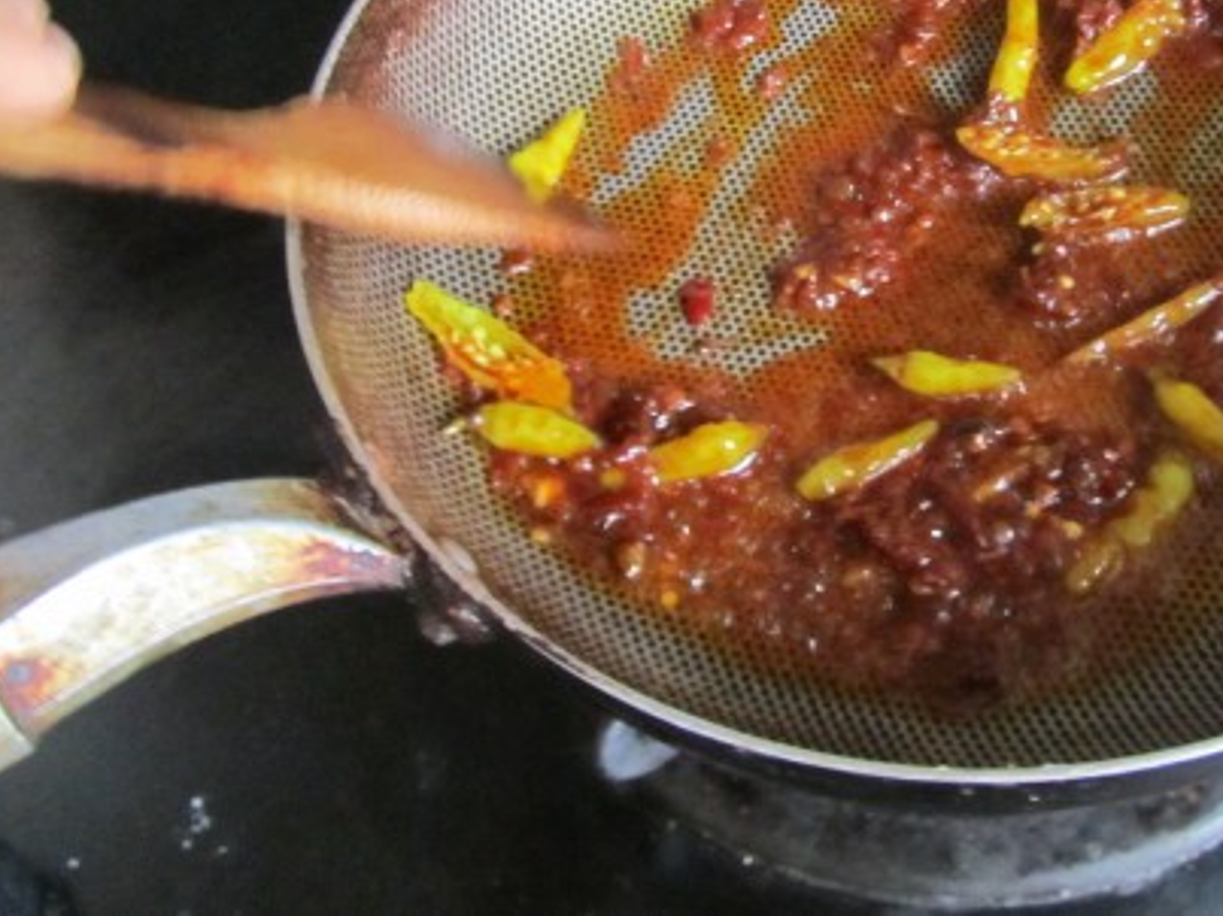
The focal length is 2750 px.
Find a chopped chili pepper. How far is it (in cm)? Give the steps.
Location: (490, 350)
Edges: (408, 292), (569, 404)
Apparent span = sqrt((569 - 408)^2 + (404 - 292)^2) = 196 px
Real span ≈ 4.2 cm
Distance from the camera = focal length * real span / apparent span = 2750 * 4.2 / 196 = 58.9 cm
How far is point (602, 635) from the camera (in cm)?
55.5
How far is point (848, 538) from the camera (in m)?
0.566
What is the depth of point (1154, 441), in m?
0.577
